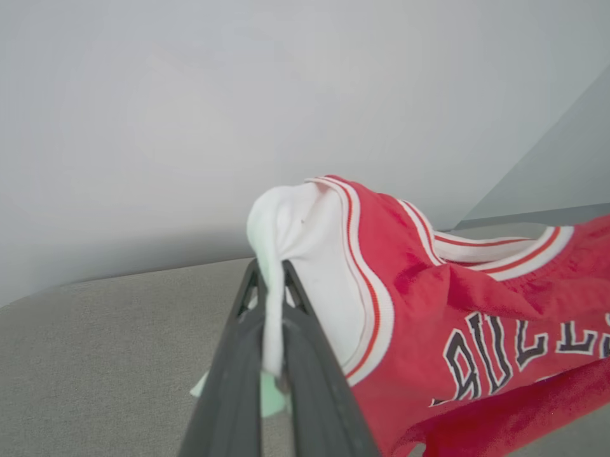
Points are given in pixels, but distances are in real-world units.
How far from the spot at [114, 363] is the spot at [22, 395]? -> 107 millimeters
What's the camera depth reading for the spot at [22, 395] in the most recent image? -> 333 millimeters
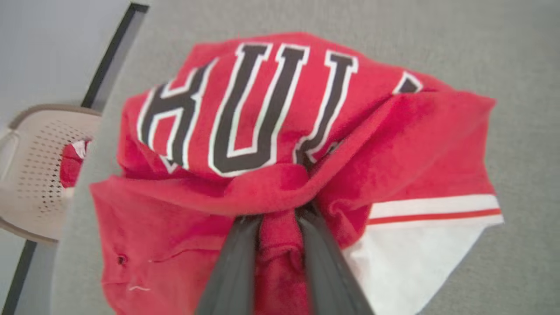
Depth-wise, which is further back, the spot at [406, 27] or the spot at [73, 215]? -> the spot at [406, 27]
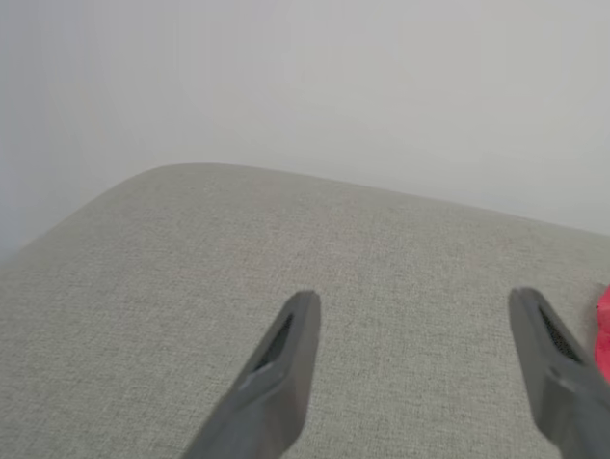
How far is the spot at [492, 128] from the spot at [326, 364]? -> 443 millimeters
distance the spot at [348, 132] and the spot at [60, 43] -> 387 millimeters
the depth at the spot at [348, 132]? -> 638 millimeters
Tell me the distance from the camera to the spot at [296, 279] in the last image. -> 340 millimeters
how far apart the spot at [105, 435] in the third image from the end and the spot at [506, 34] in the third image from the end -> 660 millimeters
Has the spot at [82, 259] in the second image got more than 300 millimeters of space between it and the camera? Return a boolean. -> false
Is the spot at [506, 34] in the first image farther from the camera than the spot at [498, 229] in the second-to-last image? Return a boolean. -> true
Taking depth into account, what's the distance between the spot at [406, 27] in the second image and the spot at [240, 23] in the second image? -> 181 millimeters
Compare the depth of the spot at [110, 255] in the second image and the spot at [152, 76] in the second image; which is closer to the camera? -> the spot at [110, 255] in the second image
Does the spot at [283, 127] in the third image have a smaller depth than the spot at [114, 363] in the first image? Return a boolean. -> false
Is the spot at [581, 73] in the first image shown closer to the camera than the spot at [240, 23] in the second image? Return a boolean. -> false
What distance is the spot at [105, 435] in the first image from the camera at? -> 329 millimeters
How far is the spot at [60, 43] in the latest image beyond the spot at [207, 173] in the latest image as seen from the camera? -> 170 millimeters
